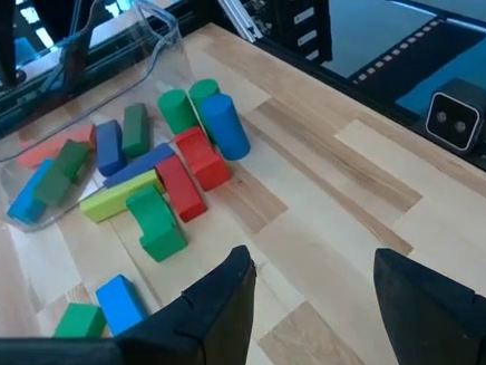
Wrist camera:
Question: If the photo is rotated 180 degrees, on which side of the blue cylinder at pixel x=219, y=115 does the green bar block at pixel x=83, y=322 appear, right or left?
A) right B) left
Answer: A

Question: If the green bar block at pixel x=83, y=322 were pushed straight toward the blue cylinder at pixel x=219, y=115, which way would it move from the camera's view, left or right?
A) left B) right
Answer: B

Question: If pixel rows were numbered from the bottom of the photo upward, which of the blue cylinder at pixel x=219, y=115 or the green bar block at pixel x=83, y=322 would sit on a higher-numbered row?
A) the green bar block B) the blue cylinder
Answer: B

